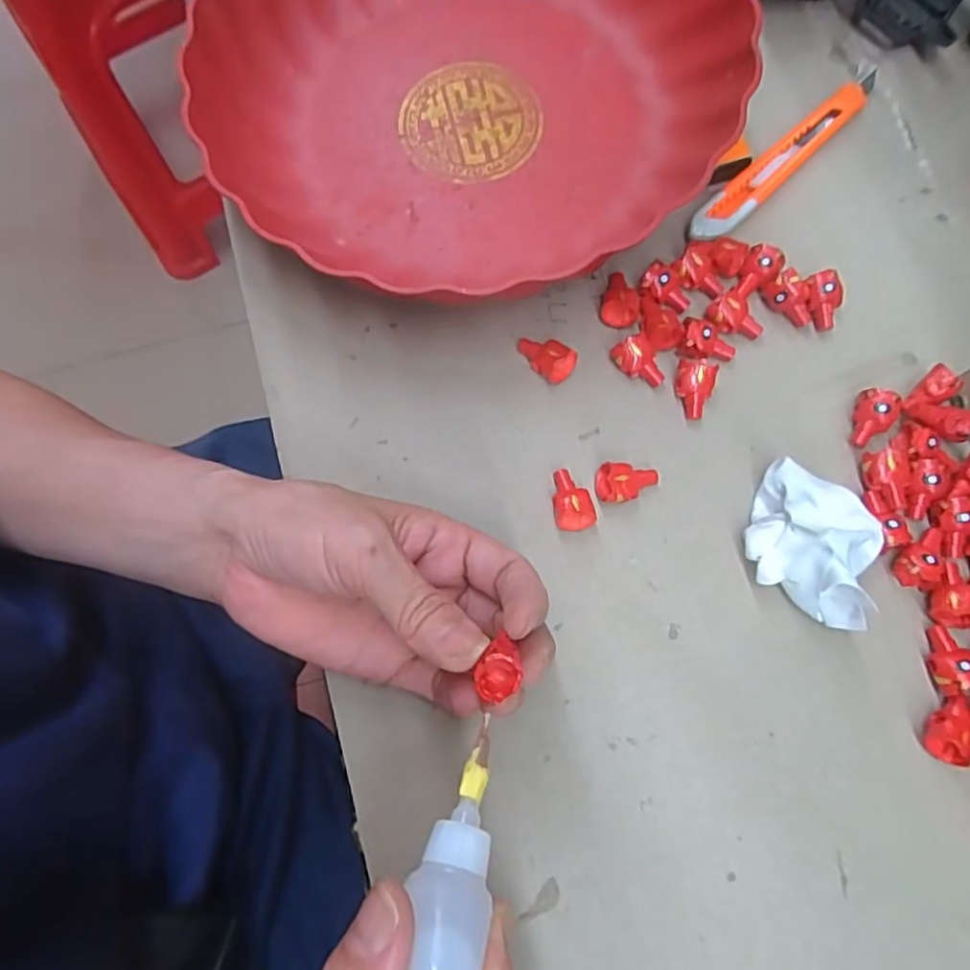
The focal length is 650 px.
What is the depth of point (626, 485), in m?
0.273
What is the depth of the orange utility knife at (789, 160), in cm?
32.0
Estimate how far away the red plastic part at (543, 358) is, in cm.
29.5
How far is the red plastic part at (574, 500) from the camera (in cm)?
27.8
